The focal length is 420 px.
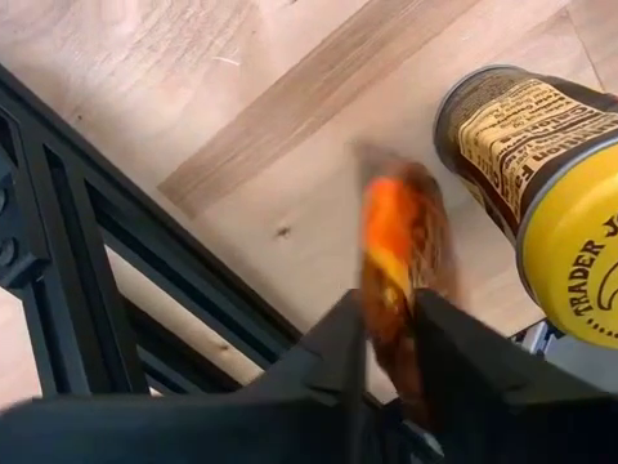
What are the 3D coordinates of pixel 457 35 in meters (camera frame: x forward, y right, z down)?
(0.156, 0.057, -0.076)

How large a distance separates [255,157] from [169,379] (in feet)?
0.390

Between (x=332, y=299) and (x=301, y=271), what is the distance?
0.078 ft

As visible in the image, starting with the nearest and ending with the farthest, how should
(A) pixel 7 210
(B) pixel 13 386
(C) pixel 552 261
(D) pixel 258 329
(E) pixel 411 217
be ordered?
(C) pixel 552 261, (E) pixel 411 217, (A) pixel 7 210, (D) pixel 258 329, (B) pixel 13 386

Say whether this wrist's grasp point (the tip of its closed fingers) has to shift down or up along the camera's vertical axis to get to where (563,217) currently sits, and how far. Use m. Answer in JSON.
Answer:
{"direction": "up", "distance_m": 0.023}

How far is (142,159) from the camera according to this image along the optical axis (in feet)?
0.617

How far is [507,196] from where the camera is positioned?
0.096 m

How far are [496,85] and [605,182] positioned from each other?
82 mm

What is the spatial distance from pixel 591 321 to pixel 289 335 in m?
0.158

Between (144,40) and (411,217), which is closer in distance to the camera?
(411,217)

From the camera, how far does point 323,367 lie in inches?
2.49

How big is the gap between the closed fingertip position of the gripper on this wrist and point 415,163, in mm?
94

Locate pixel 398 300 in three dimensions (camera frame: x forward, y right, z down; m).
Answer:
(0.093, 0.020, 0.016)

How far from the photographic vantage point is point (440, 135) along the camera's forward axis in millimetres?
164

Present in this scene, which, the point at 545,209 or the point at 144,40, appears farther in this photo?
the point at 144,40

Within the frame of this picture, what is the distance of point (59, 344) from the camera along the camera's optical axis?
0.128 meters

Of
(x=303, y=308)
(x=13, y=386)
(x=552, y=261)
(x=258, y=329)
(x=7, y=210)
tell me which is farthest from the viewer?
(x=13, y=386)

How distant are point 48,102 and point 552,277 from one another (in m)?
0.193

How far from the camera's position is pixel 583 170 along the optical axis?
7.6 cm

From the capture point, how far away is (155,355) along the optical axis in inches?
8.35

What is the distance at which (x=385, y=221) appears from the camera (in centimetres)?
11.0

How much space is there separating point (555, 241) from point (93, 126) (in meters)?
0.179

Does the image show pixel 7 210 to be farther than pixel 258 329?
No

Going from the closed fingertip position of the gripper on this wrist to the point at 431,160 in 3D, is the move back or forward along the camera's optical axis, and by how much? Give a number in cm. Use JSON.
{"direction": "forward", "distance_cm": 7.3}

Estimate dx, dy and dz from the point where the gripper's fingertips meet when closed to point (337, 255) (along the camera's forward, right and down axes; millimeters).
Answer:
(99, -5, -8)

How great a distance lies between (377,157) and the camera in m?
0.181

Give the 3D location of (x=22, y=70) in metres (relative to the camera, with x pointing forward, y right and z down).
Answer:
(0.173, -0.111, -0.063)
